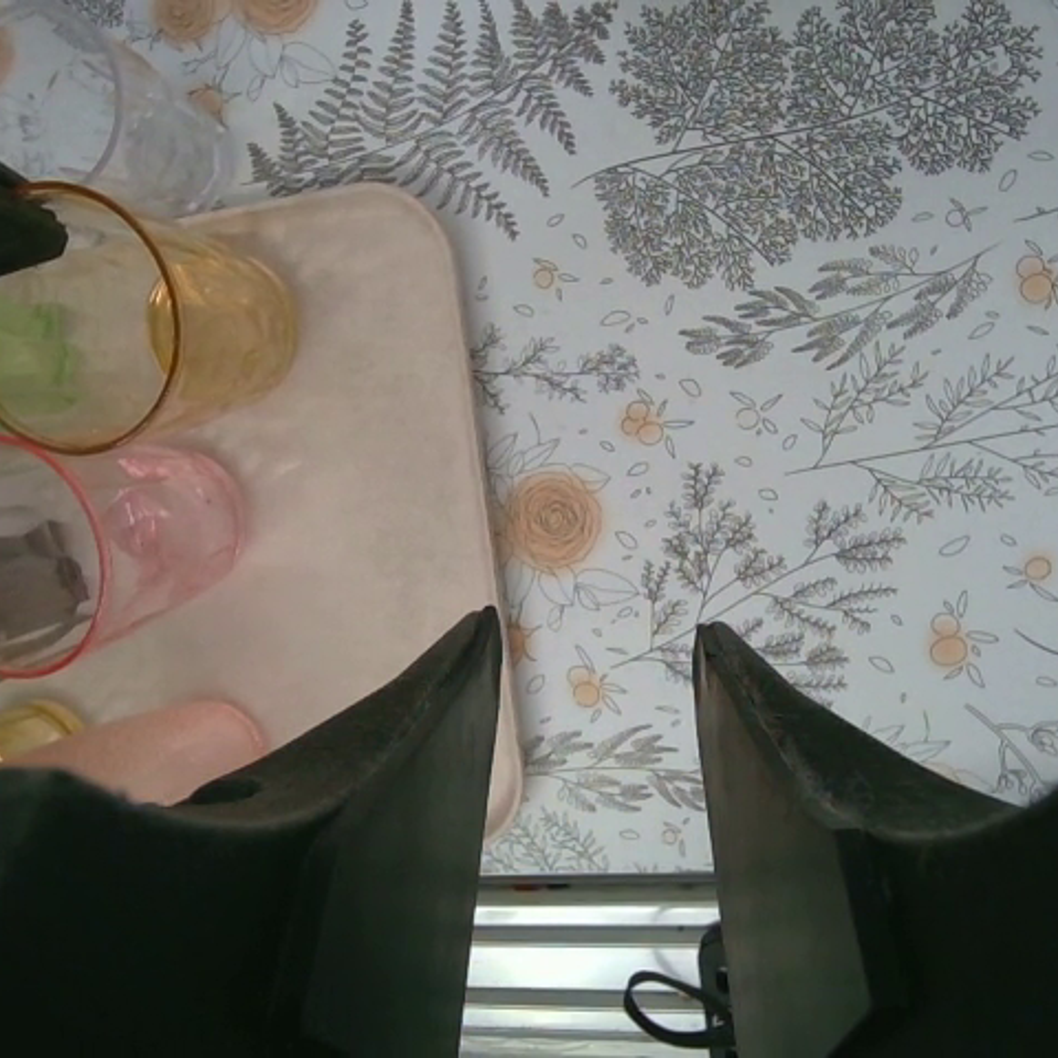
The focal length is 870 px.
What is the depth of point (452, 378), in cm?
34.0
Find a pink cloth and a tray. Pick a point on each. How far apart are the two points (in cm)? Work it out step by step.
Pink cloth: pixel (157, 754), depth ≈ 32.6 cm
Tray: pixel (360, 463), depth ≈ 35.3 cm
Difference across the image ≈ 13.2 cm
Depth difference = 35.3 - 32.6 = 2.7 cm
Straight-line distance = √(difference across the image² + depth difference²) = √(13.2² + 2.7²) = 13.5 cm
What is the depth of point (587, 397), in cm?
33.3
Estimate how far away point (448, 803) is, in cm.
9.9
